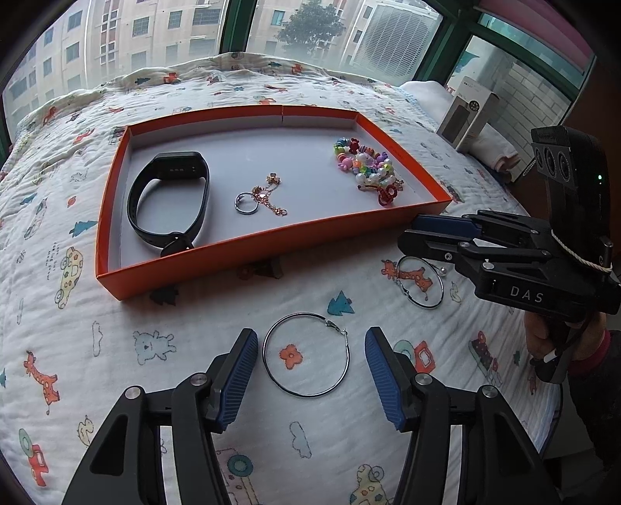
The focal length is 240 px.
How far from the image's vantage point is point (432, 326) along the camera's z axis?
0.515 ft

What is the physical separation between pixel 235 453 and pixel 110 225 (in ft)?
0.52

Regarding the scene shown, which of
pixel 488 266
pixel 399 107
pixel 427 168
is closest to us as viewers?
pixel 488 266

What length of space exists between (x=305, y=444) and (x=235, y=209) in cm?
16.0

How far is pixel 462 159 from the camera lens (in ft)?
1.29

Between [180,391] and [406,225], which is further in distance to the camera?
[406,225]

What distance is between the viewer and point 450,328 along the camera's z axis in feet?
0.53

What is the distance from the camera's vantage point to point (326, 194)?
0.659ft

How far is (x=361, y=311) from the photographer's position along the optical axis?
0.15m

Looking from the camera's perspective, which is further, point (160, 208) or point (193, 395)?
point (160, 208)

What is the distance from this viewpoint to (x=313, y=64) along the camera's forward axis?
1.417 feet

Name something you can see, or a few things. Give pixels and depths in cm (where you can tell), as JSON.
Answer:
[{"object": "grey box", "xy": [467, 114], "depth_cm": 34.2}, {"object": "silver ring", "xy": [245, 203]}, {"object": "orange tray", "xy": [240, 249], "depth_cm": 12.7}, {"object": "black wristband", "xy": [167, 202], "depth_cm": 15.6}, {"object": "large hoop earring", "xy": [306, 356]}]

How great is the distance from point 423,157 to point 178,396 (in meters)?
0.41

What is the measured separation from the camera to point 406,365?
0.277 feet

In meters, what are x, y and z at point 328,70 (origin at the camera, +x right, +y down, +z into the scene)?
(0.043, -0.501, 0.442)

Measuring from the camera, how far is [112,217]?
4.79 inches

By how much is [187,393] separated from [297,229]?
10.2 cm

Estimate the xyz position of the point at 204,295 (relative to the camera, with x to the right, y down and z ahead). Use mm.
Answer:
(-62, 15, 130)
